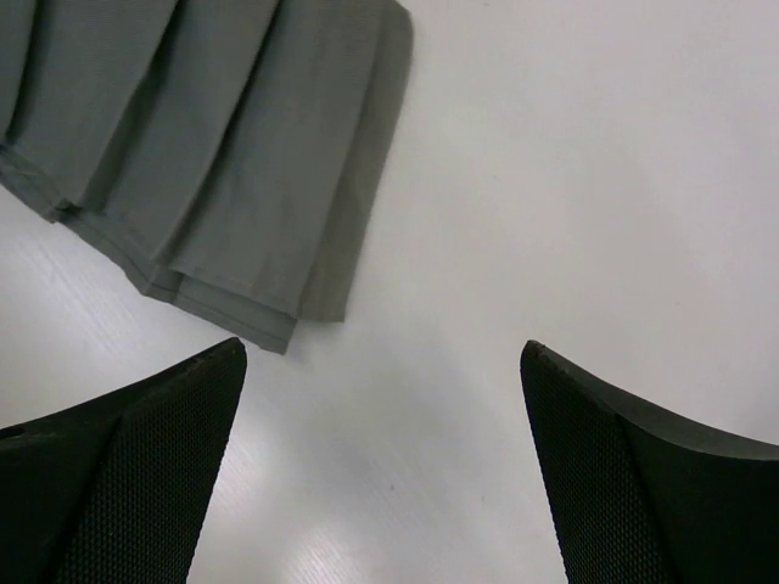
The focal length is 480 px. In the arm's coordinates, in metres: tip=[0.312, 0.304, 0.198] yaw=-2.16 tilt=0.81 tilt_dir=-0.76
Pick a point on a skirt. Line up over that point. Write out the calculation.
Skirt: pixel (207, 139)
Where the gripper would land: (348, 297)
Error right in the picture ≈ -0.074 m
Error up in the picture ≈ 0.087 m
Picture right, in the arm's axes = (cos(yaw), sin(yaw)) = (cos(-2.16), sin(-2.16)) = (-0.556, -0.831)
Picture up, in the arm's axes = (-sin(yaw), cos(yaw)) = (0.831, -0.556)
Move = error right × picture right + error up × picture up = -0.074 × (-0.556, -0.831) + 0.087 × (0.831, -0.556) = (0.113, 0.013) m
New position = tip + move = (0.312, 0.304) + (0.113, 0.013) = (0.425, 0.317) m
Length of the move = √(0.113² + 0.013²) = 0.114 m
Lined up to begin with (within 0.02 m)? 0.114 ≥ 0.02, so no
